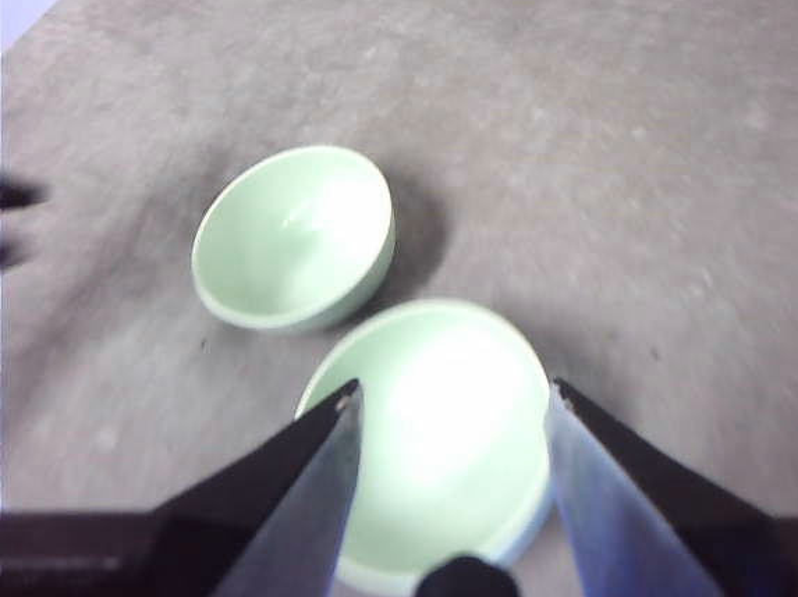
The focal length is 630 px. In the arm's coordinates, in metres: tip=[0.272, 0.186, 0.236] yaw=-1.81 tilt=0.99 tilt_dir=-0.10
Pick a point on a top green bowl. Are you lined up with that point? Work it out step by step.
Top green bowl: pixel (293, 251)
Spot straight below the gripper: (546, 579)
Gap right in the picture ≈ -0.164 m
Gap up in the picture ≈ 0.216 m
Picture right, in the arm's axes = (cos(yaw), sin(yaw)) = (cos(-1.81), sin(-1.81)) = (-0.237, -0.972)
Picture up, in the arm's axes = (-sin(yaw), cos(yaw)) = (0.972, -0.237)
Move = gap right × picture right + gap up × picture up = -0.164 × (-0.237, -0.972) + 0.216 × (0.972, -0.237) = (0.249, 0.108) m
Goal = tip + move = (0.272, 0.186) + (0.249, 0.108) = (0.521, 0.294) m
Distance to move = √(0.249² + 0.108²) = 0.271 m
Lined up (within 0.02 m)? 0.271 ≥ 0.02, so no
